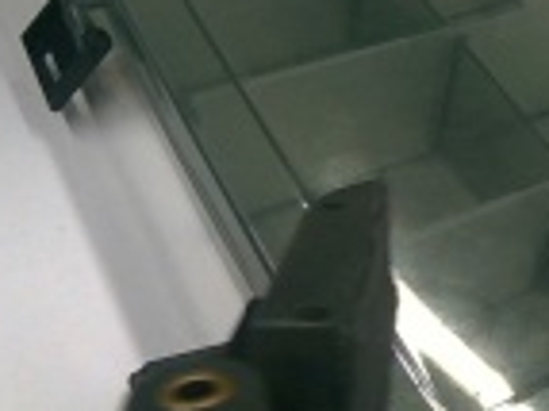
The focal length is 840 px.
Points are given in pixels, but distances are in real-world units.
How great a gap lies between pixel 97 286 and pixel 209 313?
0.03 meters

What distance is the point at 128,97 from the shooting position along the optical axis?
240mm

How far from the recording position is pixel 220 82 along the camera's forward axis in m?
0.18

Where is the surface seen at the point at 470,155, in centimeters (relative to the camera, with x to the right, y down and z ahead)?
(4.8, -1.2, 20.2)

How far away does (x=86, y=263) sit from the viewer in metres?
0.21

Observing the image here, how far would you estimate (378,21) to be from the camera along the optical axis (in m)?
0.23

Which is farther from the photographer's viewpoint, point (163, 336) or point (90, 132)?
point (90, 132)

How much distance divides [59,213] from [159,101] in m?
0.04

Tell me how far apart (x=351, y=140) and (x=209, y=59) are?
4.2 cm

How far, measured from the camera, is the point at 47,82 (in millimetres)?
231

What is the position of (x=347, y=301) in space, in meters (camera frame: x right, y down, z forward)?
(0.007, 0.009, 0.076)

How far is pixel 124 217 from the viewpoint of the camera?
8.42 inches

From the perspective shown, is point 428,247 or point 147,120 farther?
point 147,120

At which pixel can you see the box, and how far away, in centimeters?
[458, 63], 19.2 centimeters

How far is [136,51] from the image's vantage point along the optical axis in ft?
0.64

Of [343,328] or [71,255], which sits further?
[71,255]

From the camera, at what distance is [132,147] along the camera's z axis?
0.749 feet

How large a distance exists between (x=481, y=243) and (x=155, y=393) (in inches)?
4.16
